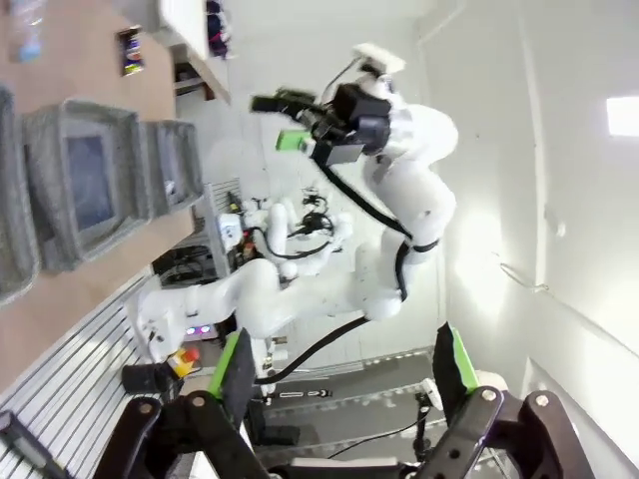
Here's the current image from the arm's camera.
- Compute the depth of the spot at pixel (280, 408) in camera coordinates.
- Looks like 3.39 metres.
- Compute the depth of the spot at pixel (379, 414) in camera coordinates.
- Looks like 3.25 metres.
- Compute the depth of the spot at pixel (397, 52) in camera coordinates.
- Looks like 3.34 metres.
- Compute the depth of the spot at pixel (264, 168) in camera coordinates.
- Looks like 3.55 metres.
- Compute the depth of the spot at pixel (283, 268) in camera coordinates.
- Looks like 2.03 metres.
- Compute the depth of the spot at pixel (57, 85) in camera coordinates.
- Looks like 0.43 metres.
